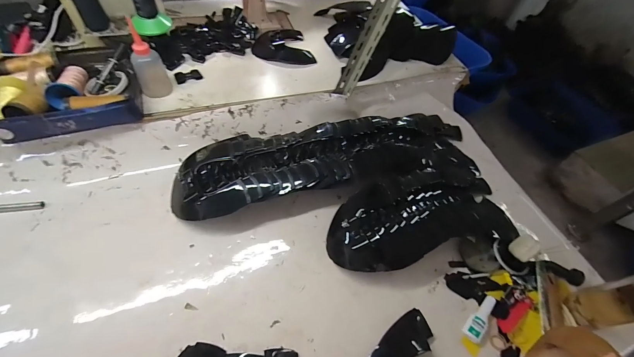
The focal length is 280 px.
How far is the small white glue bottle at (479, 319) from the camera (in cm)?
53.3
